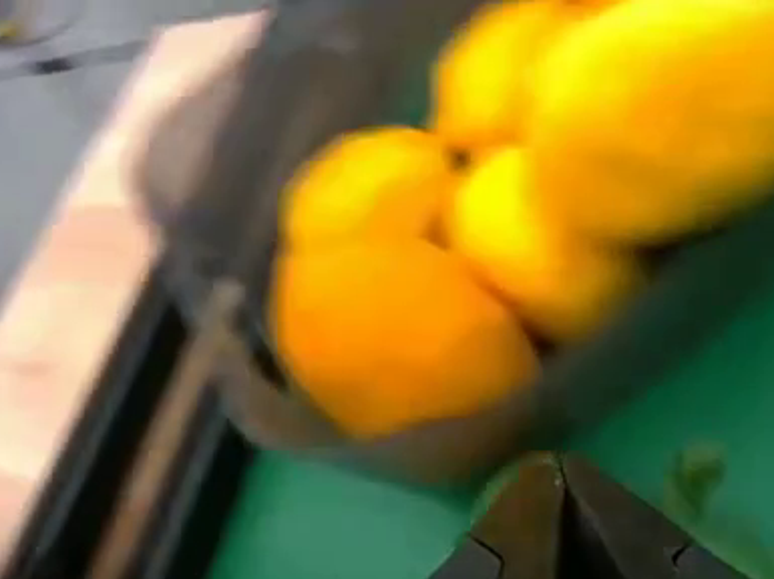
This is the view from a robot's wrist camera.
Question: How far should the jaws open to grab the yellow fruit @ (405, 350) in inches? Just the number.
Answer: 2.2

